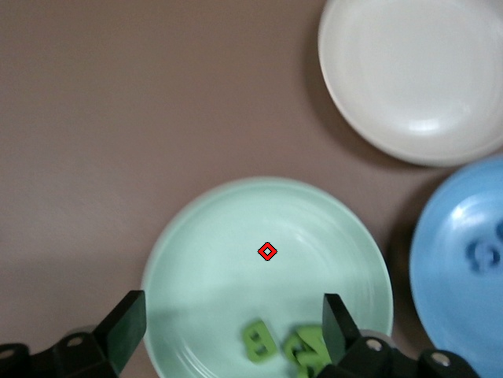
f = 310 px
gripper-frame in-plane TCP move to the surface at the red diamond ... 2.1 cm to the right; 0.7 cm up
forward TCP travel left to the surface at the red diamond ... 8.5 cm
